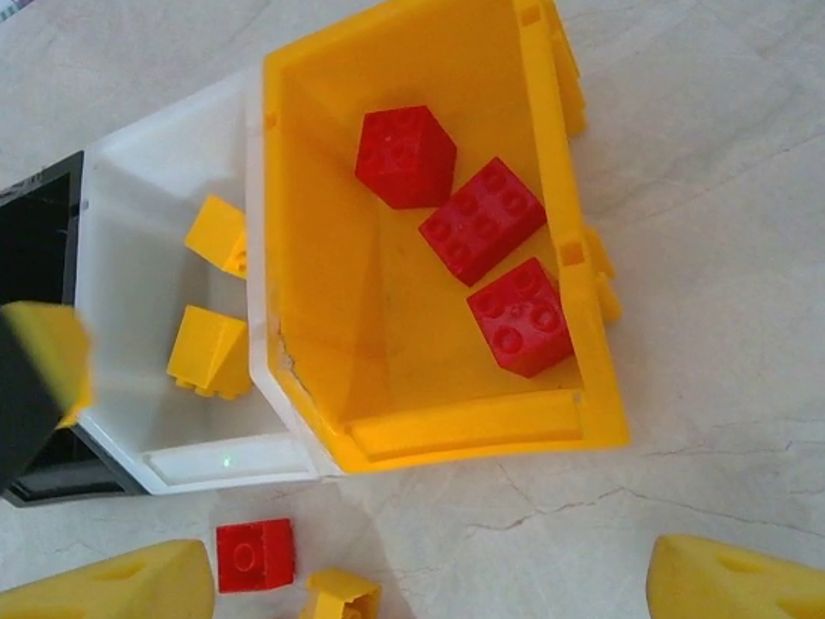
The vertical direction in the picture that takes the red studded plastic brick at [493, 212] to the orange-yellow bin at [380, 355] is down.
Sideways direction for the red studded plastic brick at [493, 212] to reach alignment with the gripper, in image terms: left.
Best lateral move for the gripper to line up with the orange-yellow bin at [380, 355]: left.
